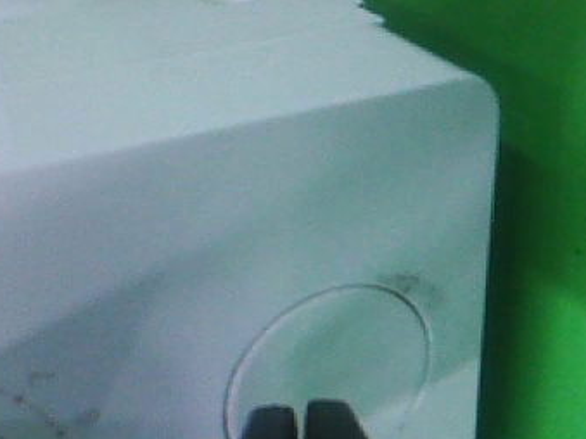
Prompt: 22 cm: is the round button at pixel column 367, row 336 farther than that from the camera? Write 1 for yes and 0 for no.
Response: 0

Prompt: When you look at this photo, can you tell me which of the two, the spot at pixel column 14, row 38 or the spot at pixel column 73, row 429, is positioned farther away from the camera that took it?
Response: spot at pixel column 14, row 38

Prompt: Distance of the spot at pixel column 137, row 135 from the lens? In centimeters, please. A rough figure will do.
Response: 10

Prompt: Check whether the distance from the camera to the spot at pixel column 393, row 85 is below 20 cm. Write 1 for yes and 0 for no.
Response: 1

Prompt: Checking: how far is the spot at pixel column 496, row 272 from the round button at pixel column 367, row 336? In centimeters, please. A rough figure will do.
Response: 4

Prompt: Which is the more faraway one, the spot at pixel column 438, row 89 or the spot at pixel column 496, row 272?
Response: spot at pixel column 496, row 272

Prompt: Could you estimate how far the spot at pixel column 189, row 365 is from the camera? In centimeters, please. A rough figure will do.
Response: 12

Prompt: What's the 3D distance the spot at pixel column 137, row 135 to the spot at pixel column 438, row 89? In centimeters, please. A rough figure will do.
Response: 4

